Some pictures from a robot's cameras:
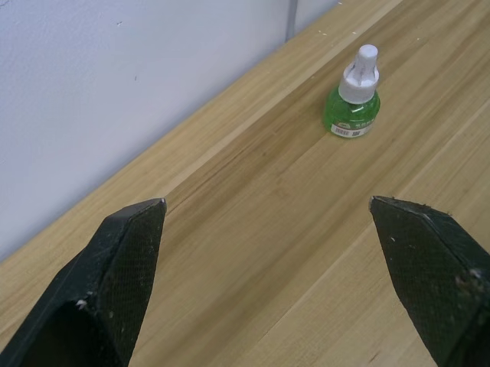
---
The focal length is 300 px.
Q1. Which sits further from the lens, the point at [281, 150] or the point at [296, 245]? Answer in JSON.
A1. {"value": "point at [281, 150]"}

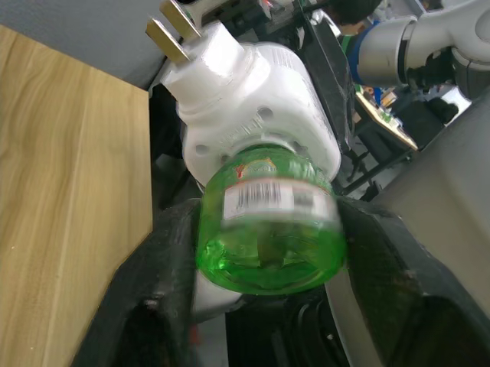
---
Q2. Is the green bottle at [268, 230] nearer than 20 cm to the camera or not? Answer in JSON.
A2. {"value": true}

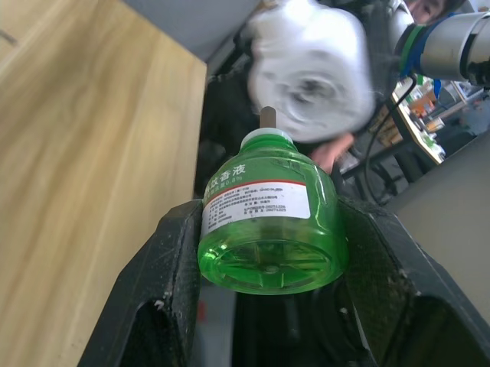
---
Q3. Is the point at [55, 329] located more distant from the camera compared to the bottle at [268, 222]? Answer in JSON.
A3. {"value": true}

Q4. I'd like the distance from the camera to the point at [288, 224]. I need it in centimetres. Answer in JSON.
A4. {"value_cm": 7.1}

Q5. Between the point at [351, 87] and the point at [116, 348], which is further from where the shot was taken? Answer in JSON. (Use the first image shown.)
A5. {"value": "point at [351, 87]"}

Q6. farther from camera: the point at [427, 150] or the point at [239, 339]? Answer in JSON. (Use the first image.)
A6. {"value": "point at [427, 150]"}

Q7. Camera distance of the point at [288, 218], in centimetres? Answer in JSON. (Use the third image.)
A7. {"value_cm": 7.2}

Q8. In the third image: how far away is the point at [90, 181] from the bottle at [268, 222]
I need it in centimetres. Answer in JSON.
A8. {"value_cm": 29.5}

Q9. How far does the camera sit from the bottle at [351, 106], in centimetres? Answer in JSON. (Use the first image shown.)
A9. {"value_cm": 24.7}

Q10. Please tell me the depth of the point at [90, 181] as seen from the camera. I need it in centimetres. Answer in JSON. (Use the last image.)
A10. {"value_cm": 31.4}

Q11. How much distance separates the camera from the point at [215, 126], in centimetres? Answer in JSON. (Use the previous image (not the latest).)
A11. {"value_cm": 10.5}

